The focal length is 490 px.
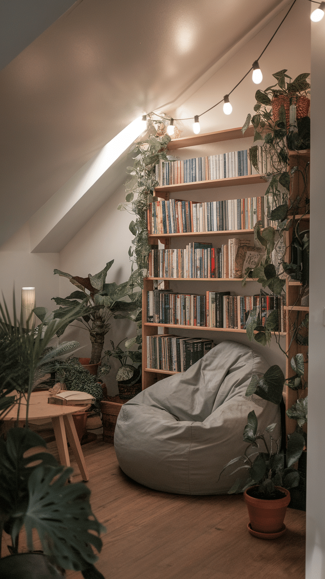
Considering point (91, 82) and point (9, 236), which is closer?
point (91, 82)

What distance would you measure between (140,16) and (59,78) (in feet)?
1.81

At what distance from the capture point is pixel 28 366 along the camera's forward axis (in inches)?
61.6

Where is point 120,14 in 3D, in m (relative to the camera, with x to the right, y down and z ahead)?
(-0.22, -1.43, 2.54)

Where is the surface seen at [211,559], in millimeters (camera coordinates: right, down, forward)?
(229, 1267, 2299)

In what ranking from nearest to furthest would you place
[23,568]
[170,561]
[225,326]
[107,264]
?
[23,568] → [170,561] → [225,326] → [107,264]

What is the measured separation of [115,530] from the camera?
2.57m

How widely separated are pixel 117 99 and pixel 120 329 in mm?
2048

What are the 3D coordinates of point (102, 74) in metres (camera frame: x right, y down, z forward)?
(-0.36, -1.29, 2.94)

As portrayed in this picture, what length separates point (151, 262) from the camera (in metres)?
3.97

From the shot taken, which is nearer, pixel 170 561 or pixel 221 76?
pixel 170 561

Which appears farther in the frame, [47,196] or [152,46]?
[47,196]

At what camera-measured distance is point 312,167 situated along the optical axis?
6.75 feet

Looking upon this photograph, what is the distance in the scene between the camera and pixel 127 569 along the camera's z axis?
2223 millimetres

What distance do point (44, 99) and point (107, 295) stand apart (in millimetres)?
1812

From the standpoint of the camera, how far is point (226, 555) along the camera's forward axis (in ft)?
7.65

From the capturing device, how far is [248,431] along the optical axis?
2.61 m

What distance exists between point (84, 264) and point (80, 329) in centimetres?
64

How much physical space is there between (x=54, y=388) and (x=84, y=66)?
205cm

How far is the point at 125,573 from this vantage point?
219cm

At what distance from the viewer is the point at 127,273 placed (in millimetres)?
4473

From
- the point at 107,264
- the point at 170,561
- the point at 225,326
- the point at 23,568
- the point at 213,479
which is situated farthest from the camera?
the point at 107,264

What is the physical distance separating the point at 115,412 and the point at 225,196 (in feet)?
6.36
